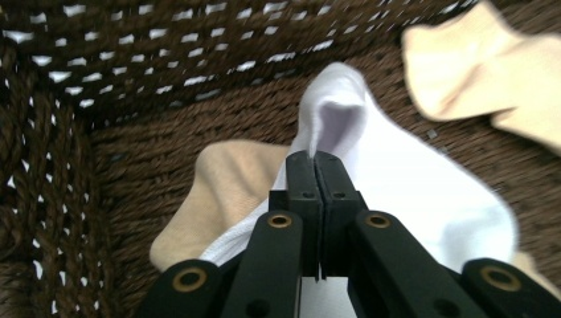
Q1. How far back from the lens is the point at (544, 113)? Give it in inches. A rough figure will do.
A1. 6 inches

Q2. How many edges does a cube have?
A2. 12 edges

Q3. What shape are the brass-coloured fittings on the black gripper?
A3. Round, like small rings

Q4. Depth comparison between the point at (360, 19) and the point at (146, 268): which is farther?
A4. the point at (360, 19)

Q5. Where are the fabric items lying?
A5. They are lying inside a dark brown woven basket.

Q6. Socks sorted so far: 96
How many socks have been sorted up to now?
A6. 96 socks

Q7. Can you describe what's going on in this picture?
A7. A black gripper reaches into a dark brown woven basket and appears to be pinching a piece of white fabric that looks like a sock. Beige fabric pieces lie nearby, and light shows through the gaps in the weave.

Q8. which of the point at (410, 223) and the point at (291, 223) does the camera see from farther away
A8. the point at (410, 223)

